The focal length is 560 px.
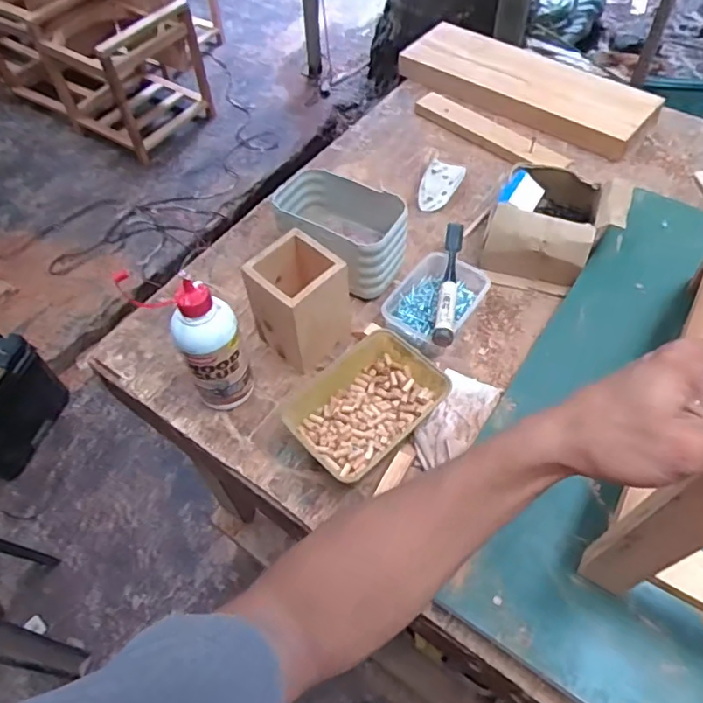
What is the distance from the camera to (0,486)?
5.829ft

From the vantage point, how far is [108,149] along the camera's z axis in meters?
2.33

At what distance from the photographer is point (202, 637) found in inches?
12.39

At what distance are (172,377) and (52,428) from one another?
1393mm

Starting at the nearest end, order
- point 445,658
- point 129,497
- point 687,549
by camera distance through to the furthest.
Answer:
point 687,549 → point 445,658 → point 129,497

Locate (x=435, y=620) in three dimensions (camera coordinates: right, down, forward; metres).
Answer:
(0.084, 0.271, 0.569)

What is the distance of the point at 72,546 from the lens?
159.8 cm

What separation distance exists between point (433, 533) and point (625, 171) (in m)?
0.82

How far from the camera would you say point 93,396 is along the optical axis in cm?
193.9

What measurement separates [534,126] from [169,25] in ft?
6.05

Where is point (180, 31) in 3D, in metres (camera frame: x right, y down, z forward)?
(-0.696, -1.301, 2.295)

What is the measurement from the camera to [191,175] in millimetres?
2373

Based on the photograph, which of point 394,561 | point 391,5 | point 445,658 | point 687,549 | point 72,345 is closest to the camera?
point 394,561

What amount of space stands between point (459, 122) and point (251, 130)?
66.63 inches

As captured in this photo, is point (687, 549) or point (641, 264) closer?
point (687, 549)

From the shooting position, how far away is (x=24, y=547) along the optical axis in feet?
5.15

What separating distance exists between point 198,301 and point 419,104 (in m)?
0.66

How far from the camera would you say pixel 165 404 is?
73.1cm

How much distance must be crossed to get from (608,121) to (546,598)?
2.583 feet

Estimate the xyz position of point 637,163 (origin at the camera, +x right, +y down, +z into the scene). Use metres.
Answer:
(0.476, -0.313, 0.938)

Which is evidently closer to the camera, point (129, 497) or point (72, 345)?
point (129, 497)

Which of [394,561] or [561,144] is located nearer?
[394,561]

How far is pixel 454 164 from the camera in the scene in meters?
0.96
